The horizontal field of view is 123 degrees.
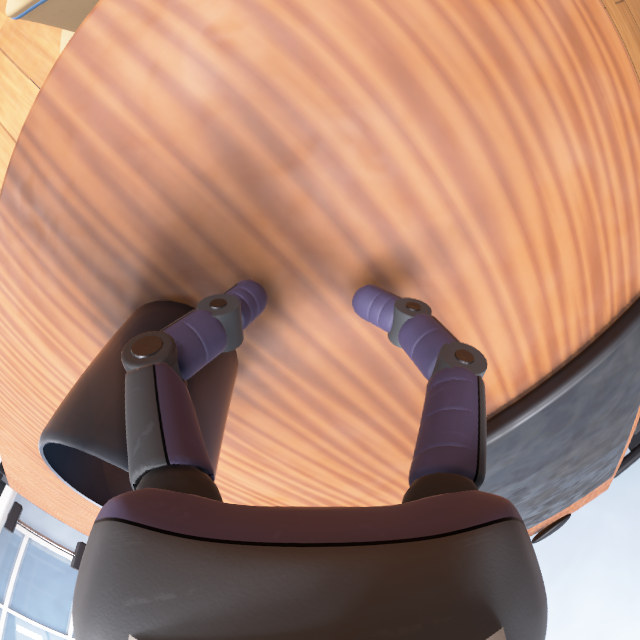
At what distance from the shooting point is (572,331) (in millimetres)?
167

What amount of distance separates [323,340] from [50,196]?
7.07 inches

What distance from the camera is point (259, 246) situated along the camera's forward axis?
13.3 cm

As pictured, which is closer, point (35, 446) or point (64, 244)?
point (64, 244)

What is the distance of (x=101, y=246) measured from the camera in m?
0.126

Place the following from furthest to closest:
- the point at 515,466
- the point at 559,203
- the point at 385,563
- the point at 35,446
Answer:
the point at 35,446 → the point at 515,466 → the point at 559,203 → the point at 385,563

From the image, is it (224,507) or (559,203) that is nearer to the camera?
(224,507)

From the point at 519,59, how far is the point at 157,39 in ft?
0.542

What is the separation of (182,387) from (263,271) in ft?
0.251

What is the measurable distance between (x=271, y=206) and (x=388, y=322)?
7.1 centimetres

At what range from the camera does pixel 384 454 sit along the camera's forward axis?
0.230 meters

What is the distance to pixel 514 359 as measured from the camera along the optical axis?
0.582 feet

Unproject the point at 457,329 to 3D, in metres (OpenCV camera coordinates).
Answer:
(0.080, 0.006, 0.161)

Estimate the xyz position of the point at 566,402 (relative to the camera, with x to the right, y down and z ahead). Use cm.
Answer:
(20.2, 6.7, 17.9)

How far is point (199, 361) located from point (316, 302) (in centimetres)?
7.1

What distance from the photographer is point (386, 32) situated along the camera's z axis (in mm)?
80

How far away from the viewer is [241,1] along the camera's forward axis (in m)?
0.069

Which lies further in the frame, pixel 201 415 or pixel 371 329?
pixel 371 329

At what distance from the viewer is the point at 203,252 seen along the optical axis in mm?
133

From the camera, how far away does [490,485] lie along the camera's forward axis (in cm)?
24.9

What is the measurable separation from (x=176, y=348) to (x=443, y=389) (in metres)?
0.082

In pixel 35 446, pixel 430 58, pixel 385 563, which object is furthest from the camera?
pixel 35 446

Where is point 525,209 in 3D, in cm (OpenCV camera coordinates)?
(10.6, -5.7, 12.2)
